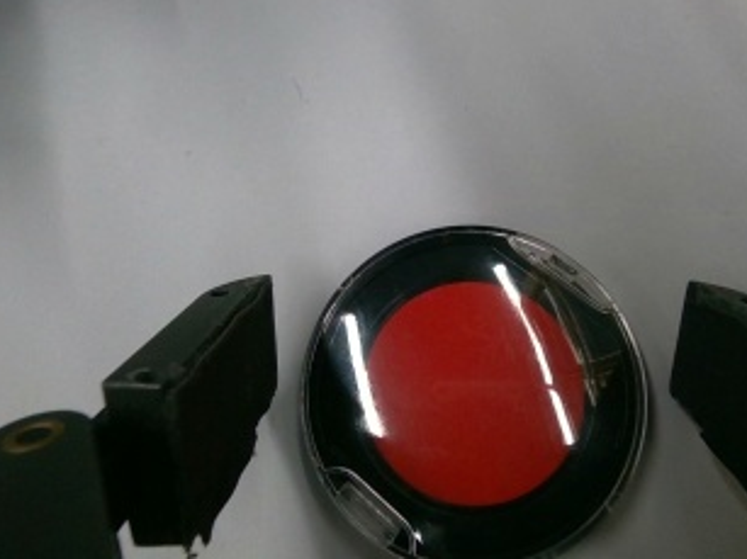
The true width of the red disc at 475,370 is 3.7 cm.
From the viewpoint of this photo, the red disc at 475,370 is 9.6 cm away.
